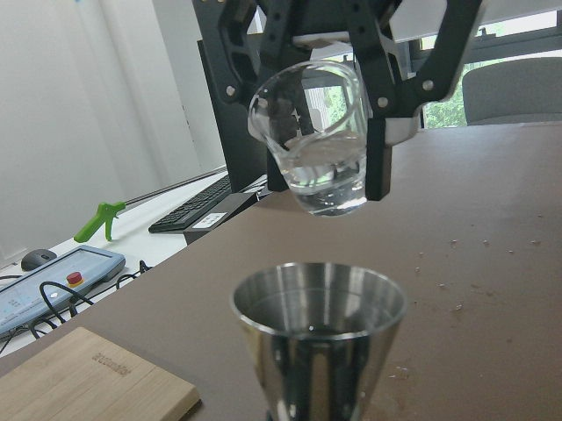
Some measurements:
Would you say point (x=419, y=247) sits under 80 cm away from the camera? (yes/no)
yes
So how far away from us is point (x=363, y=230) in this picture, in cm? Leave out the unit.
66.6
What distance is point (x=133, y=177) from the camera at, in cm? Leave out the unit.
268.6
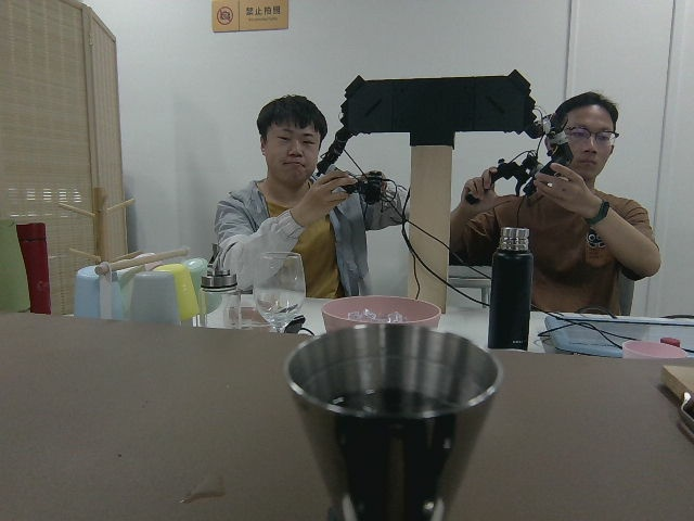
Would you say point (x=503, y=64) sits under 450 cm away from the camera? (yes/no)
yes
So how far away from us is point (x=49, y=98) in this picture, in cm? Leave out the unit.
166.8
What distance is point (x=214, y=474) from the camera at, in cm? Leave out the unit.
33.0
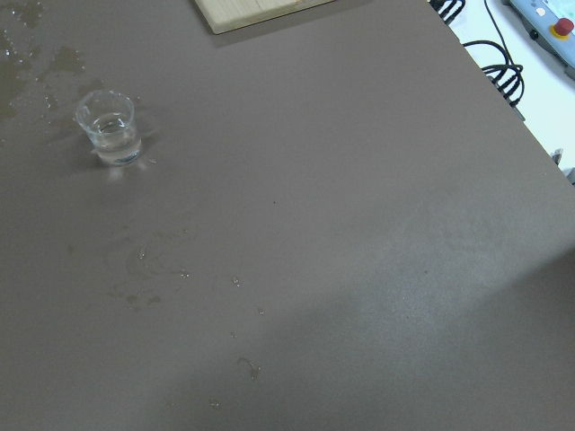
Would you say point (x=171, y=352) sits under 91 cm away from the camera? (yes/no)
yes
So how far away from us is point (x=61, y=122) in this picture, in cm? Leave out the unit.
43.3
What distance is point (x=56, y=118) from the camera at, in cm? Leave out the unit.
43.3
